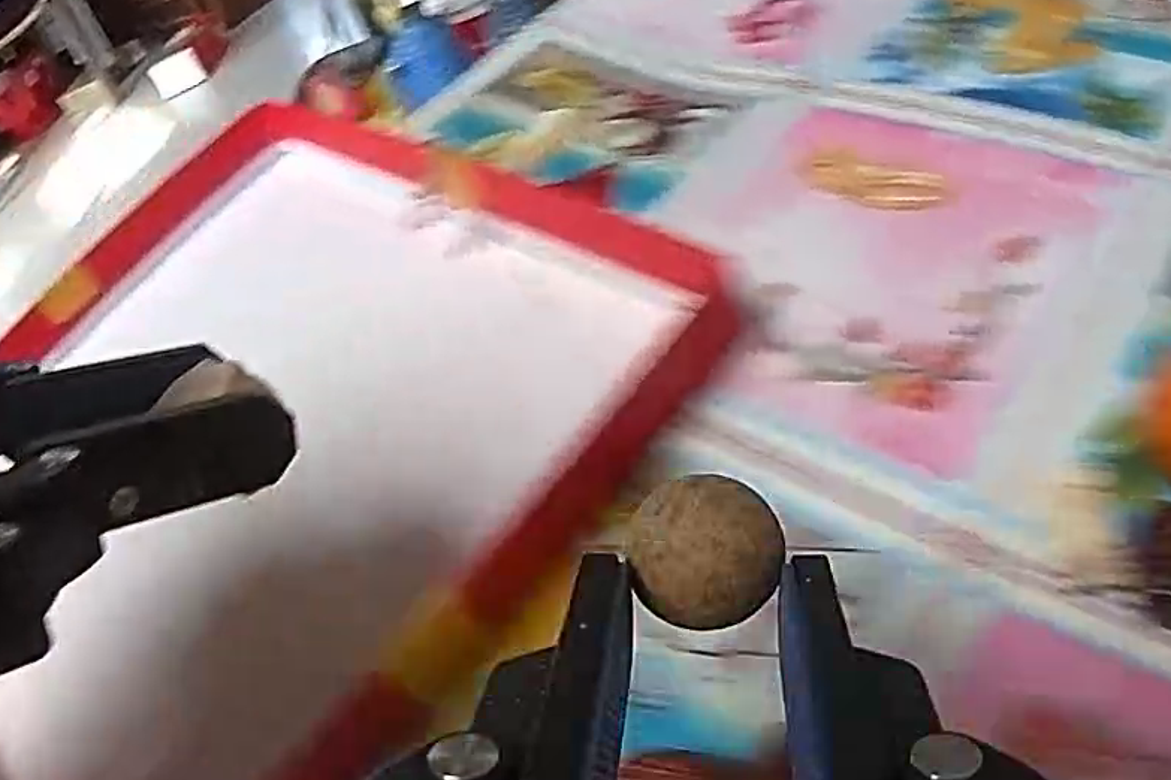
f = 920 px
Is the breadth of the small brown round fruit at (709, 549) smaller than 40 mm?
yes

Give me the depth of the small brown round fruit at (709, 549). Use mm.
118 mm

